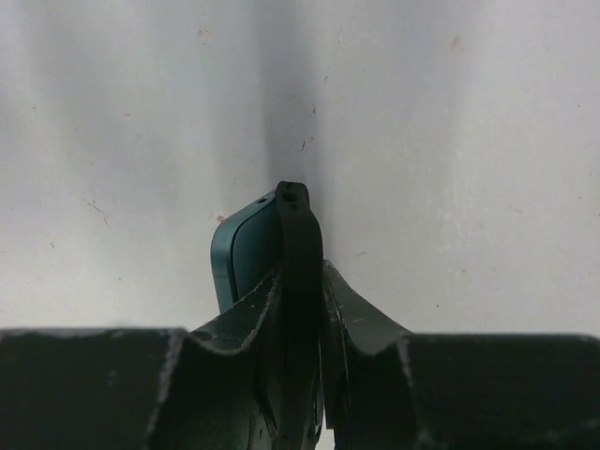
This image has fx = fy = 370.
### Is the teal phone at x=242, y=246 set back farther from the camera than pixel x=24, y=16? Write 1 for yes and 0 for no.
0

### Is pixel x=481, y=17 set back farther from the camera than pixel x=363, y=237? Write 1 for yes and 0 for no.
0

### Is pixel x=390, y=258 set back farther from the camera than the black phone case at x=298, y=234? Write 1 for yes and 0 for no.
1

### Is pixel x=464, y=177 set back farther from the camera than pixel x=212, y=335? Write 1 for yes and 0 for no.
1

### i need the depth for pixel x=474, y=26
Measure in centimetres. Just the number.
13.8

